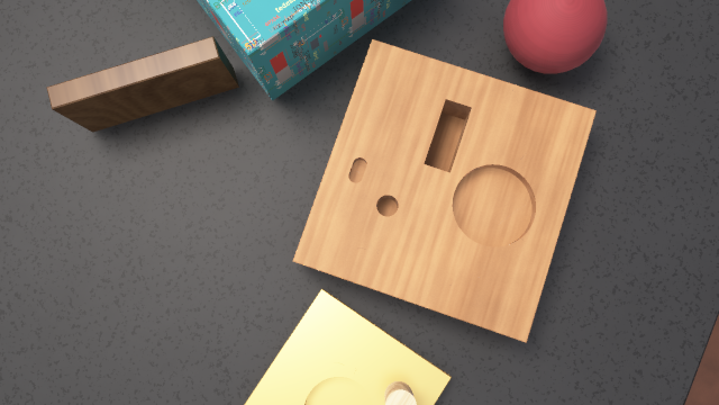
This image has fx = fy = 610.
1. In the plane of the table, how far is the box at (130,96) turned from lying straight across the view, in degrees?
17°
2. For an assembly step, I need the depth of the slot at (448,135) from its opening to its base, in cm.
3.0 centimeters
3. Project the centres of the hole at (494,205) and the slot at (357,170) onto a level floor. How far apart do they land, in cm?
9.1 centimeters
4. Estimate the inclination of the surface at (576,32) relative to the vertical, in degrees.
54°
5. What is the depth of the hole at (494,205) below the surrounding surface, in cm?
1.0 centimeters
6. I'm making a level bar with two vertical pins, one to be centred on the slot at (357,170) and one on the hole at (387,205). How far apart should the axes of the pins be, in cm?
3.0 centimeters
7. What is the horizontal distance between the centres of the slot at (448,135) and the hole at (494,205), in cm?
5.5 centimeters
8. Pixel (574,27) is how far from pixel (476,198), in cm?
12.3 centimeters
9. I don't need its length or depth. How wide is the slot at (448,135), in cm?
1.8 centimeters
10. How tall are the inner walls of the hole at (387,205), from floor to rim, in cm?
1.4 centimeters
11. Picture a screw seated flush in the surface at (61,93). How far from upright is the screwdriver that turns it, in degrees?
0°
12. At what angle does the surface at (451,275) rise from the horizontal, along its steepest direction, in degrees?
0°
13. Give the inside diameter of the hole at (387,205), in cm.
1.4 centimeters
